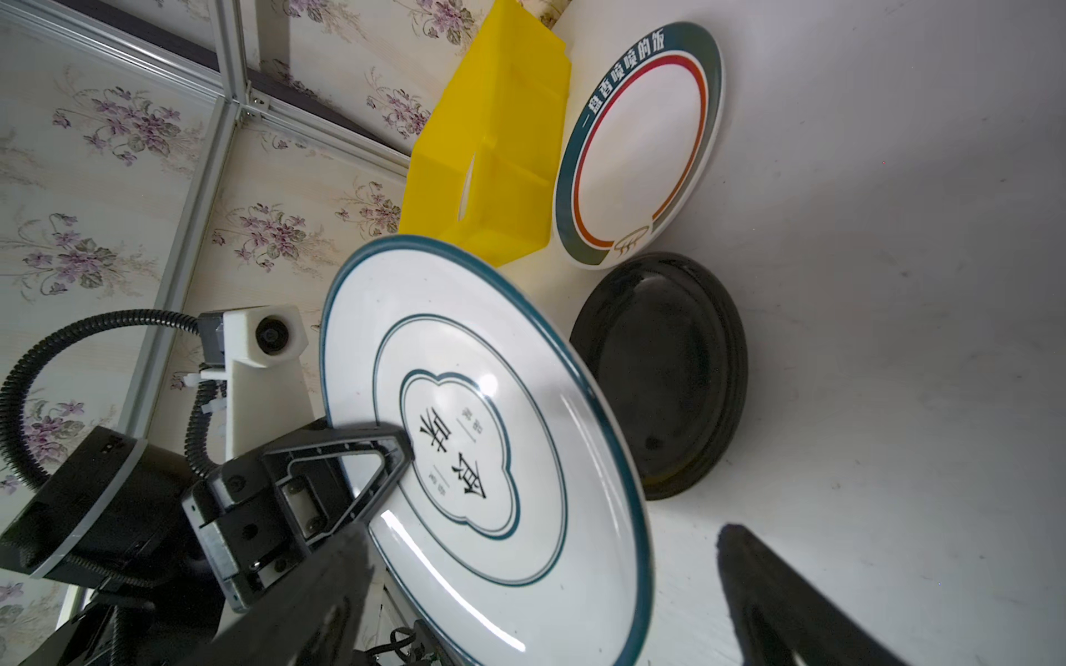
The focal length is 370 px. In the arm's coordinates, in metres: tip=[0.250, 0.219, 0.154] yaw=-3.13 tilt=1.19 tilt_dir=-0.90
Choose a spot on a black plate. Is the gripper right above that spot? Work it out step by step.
Black plate: pixel (664, 375)
Going straight down, the gripper lands at: (613, 534)
Gap right in the image ≈ -0.064 m, after correcting for the viewing angle (in raw pixels, the point is right of the landing spot)
Gap up in the image ≈ 0.074 m
Image right, in the arm's axes = (cos(yaw), sin(yaw)) = (cos(-3.13), sin(-3.13)) = (-1.000, -0.012)
Image up, in the arm's axes = (-sin(yaw), cos(yaw)) = (0.012, -1.000)
Move = gap right * image right + gap up * image up = -0.064 * (-1.000, -0.012) + 0.074 * (0.012, -1.000) = (0.065, -0.073) m
Target = tip + move = (0.250, 0.219) + (0.065, -0.073) = (0.315, 0.146) m
Length of the move = sqrt(0.065^2 + (-0.073)^2) = 0.098 m
Lined up (within 0.02 m)? 0.098 >= 0.02, so no
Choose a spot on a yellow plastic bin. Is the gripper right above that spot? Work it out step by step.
Yellow plastic bin: pixel (496, 144)
Going straight down, the gripper lands at: (613, 534)
Gap right in the image ≈ -0.165 m
Gap up in the image ≈ 0.297 m
Image right, in the arm's axes = (cos(yaw), sin(yaw)) = (cos(-3.13), sin(-3.13)) = (-1.000, -0.012)
Image up, in the arm's axes = (-sin(yaw), cos(yaw)) = (0.012, -1.000)
Move = gap right * image right + gap up * image up = -0.165 * (-1.000, -0.012) + 0.297 * (0.012, -1.000) = (0.169, -0.295) m
Target = tip + move = (0.250, 0.219) + (0.169, -0.295) = (0.419, -0.076) m
Length of the move = sqrt(0.169^2 + (-0.295)^2) = 0.340 m
Lined up (within 0.02 m)? 0.340 >= 0.02, so no
